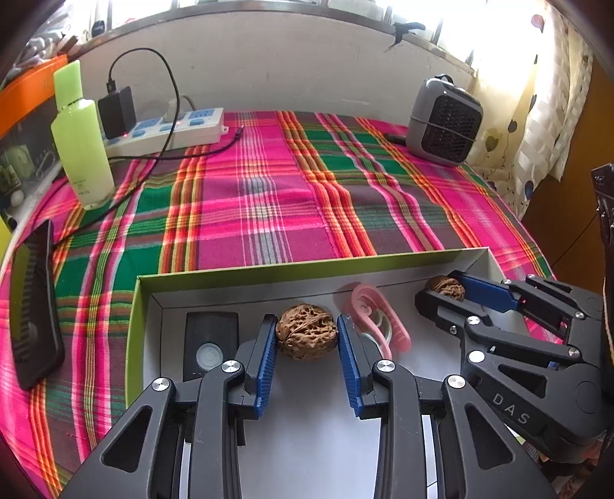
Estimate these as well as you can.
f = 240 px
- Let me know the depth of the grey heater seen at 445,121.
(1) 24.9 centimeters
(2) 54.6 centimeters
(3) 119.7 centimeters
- 1
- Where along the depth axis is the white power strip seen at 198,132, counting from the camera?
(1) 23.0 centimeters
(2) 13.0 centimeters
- 1
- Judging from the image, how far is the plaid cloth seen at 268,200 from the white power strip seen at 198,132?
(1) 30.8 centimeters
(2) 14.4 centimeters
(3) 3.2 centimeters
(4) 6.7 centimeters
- 2
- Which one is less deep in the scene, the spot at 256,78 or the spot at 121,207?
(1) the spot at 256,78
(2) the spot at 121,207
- 2
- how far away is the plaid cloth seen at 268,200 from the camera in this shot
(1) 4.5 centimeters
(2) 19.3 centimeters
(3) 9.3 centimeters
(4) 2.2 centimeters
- 2
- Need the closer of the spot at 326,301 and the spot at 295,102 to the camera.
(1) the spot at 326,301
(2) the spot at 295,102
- 1
